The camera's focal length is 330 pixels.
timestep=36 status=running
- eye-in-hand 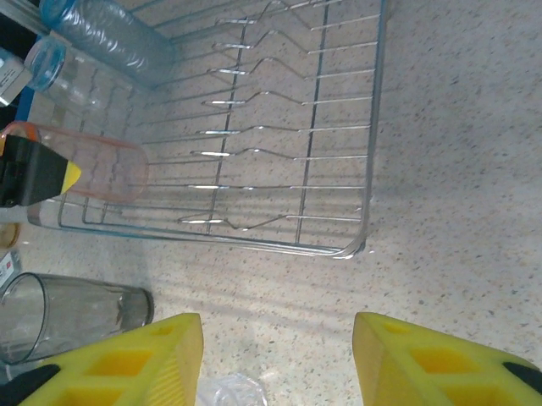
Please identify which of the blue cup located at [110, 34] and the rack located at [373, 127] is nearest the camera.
rack
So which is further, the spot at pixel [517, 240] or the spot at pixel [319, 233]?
spot at pixel [319, 233]
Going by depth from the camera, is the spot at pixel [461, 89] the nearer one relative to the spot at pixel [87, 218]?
Yes.
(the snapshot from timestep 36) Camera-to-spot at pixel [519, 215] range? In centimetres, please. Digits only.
26.1
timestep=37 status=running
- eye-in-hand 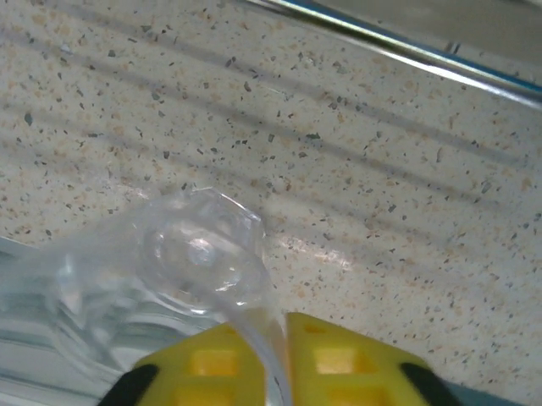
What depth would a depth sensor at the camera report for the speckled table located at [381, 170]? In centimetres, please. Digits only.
14.4
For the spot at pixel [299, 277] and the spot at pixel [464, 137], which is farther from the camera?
spot at pixel [299, 277]
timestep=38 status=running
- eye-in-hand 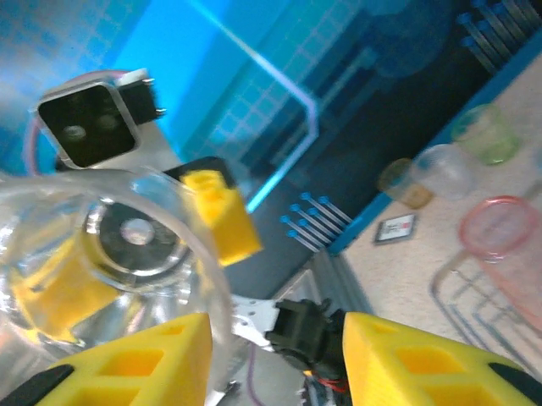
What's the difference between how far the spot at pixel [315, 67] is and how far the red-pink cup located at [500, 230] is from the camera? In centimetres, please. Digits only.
37.9
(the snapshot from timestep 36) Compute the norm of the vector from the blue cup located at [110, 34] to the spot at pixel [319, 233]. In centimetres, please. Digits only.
33.4
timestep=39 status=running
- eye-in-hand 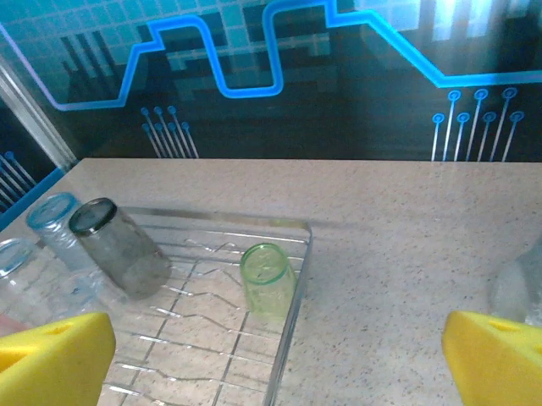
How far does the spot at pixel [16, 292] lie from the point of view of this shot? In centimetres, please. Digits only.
38.8
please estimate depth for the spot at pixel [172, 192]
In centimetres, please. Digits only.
69.9
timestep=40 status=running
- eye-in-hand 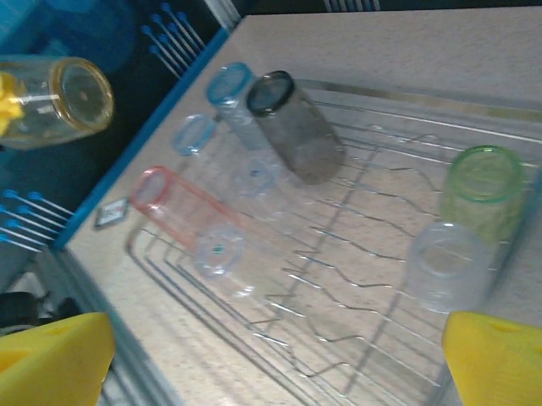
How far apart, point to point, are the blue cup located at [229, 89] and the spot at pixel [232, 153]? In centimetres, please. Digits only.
7.9
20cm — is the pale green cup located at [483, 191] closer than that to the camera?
No.
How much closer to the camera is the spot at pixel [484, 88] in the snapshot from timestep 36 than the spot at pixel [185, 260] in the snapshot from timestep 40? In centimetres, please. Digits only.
24.0
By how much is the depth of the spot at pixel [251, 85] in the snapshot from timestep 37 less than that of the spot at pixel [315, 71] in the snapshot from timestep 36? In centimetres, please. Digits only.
24.6
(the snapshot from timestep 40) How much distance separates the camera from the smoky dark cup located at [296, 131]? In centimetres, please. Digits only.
38.0
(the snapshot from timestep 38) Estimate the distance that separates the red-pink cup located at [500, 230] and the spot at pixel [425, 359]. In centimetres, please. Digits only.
25.1
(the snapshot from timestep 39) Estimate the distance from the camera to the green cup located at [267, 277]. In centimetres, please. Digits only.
36.4
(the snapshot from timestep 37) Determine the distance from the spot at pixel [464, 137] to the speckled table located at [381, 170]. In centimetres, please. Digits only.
3.6
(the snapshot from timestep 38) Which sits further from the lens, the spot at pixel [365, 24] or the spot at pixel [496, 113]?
spot at pixel [365, 24]
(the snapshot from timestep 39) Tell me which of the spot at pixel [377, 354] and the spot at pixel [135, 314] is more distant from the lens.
spot at pixel [135, 314]
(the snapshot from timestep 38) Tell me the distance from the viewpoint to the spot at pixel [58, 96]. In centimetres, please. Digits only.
16.7
